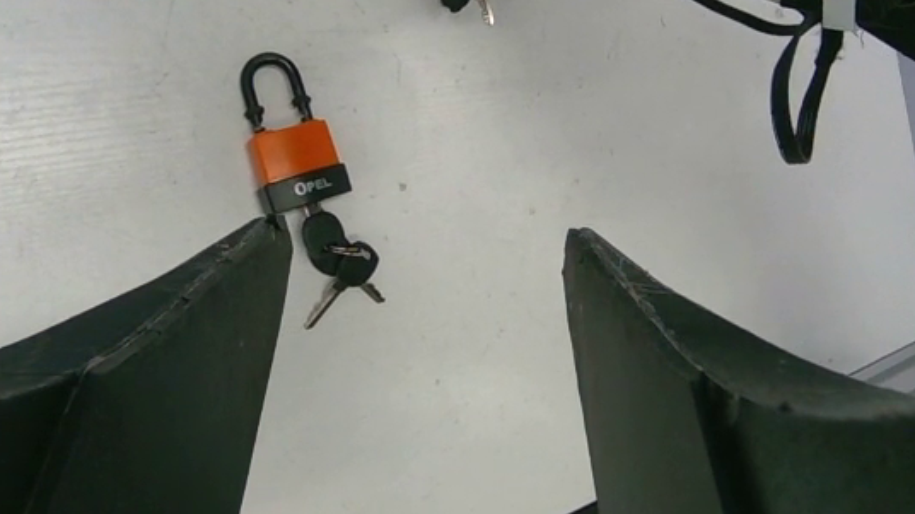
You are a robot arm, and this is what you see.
To get my fingers lined up with the black shackle at pixel [268, 58], which way and how far do I move sideways, in millimeters? A rough figure will do. Format: JSON Count right as positive.
Answer:
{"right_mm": -93}
Estimate the distance between the camera and the black shackle at pixel [268, 58]. [millimeters] A rough figure will do. Format: JSON
Answer:
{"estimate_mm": 393}
What is the lateral distance, with direction, from the gripper tips to the padlock at pixel [299, 166], in millimeters? A rough figure will do. Format: JSON Use signs: + is right.
Answer:
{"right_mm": -72}
Robot self-check: advance 90 mm in gripper direction; still short of the padlock at pixel [299, 166]? Format: JSON
Answer:
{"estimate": true}
